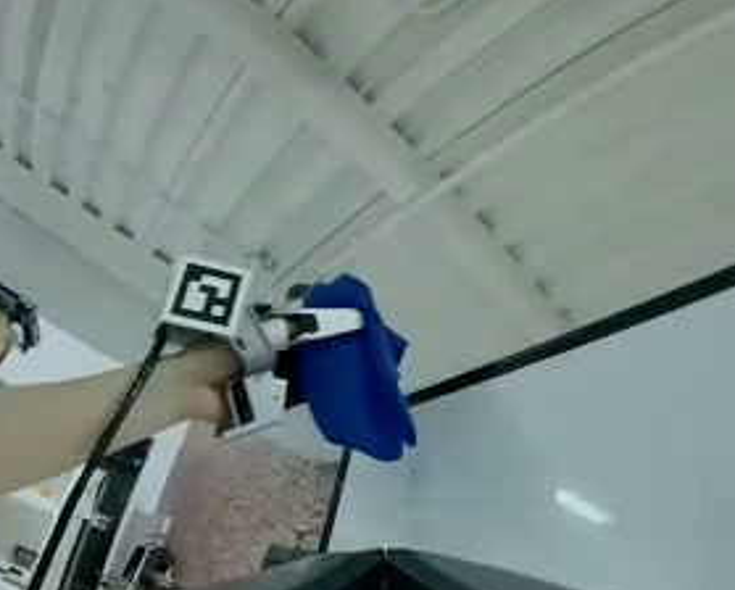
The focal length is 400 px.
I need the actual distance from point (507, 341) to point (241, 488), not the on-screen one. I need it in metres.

~3.30 meters

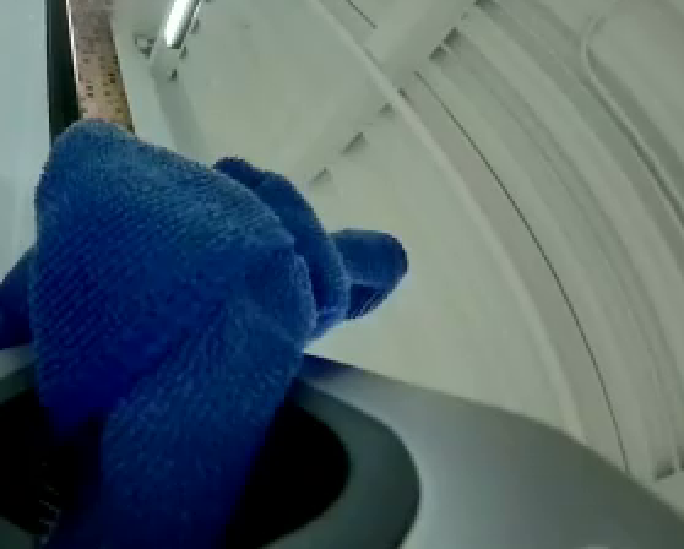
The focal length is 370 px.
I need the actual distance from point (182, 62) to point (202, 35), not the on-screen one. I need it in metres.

~0.30 meters

